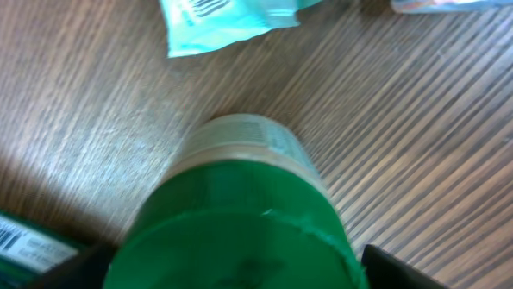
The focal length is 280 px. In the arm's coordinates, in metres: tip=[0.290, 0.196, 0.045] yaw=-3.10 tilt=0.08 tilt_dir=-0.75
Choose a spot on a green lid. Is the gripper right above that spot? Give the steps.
Green lid: pixel (235, 246)
Spot straight below the gripper: (240, 182)
Error right in the image ≈ 0.002 m
Error up in the image ≈ 0.028 m, ignoring height (the point only appears below the landing spot because of the viewpoint)
Image right, in the arm's axes = (cos(yaw), sin(yaw)) = (cos(-3.10), sin(-3.10)) = (-0.999, -0.042)
Image up, in the arm's axes = (-sin(yaw), cos(yaw)) = (0.042, -0.999)
Move = error right × image right + error up × image up = 0.002 × (-0.999, -0.042) + 0.028 × (0.042, -0.999) = (-0.001, -0.028) m
Target = tip + move = (0.290, 0.196) + (-0.001, -0.028) = (0.289, 0.168) m
Length of the move = √((-0.001)² + (-0.028)²) = 0.028 m
Lined up (within 0.02 m)? 0.028 ≥ 0.02, so no
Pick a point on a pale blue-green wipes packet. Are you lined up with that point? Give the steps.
Pale blue-green wipes packet: pixel (209, 24)
Spot straight below the gripper: (240, 182)
Error right in the image ≈ -0.012 m
Error up in the image ≈ 0.075 m
Image right, in the arm's axes = (cos(yaw), sin(yaw)) = (cos(-3.10), sin(-3.10)) = (-0.999, -0.042)
Image up, in the arm's axes = (-sin(yaw), cos(yaw)) = (0.042, -0.999)
Move = error right × image right + error up × image up = -0.012 × (-0.999, -0.042) + 0.075 × (0.042, -0.999) = (0.015, -0.074) m
Target = tip + move = (0.290, 0.196) + (0.015, -0.074) = (0.305, 0.122) m
Length of the move = √(0.015² + (-0.074)²) = 0.076 m
Lined up (within 0.02 m)? 0.076 ≥ 0.02, so no
